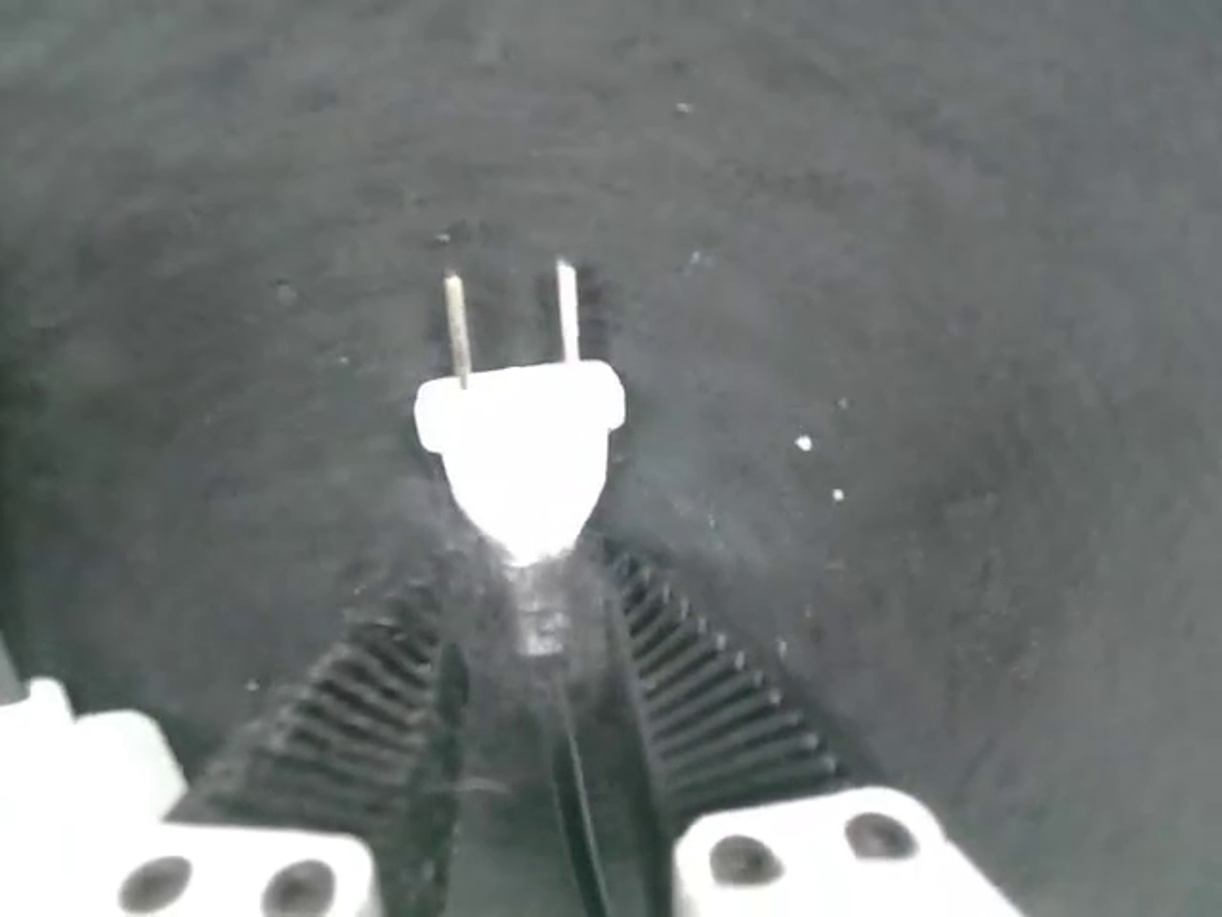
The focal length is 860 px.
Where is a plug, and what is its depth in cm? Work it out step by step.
Location: (520, 449)
Edges: (425, 446), (612, 371)
Size in pixels = sqrt((612 - 425)^2 + (446 - 371)^2) = 201 px
Real size ≈ 2.4 cm
Distance from the camera = focal length * real size / size in pixels = 860 * 2.4 / 201 = 10.3 cm
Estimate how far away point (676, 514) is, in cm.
11.4
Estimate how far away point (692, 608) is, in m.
0.119
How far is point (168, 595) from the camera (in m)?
0.111
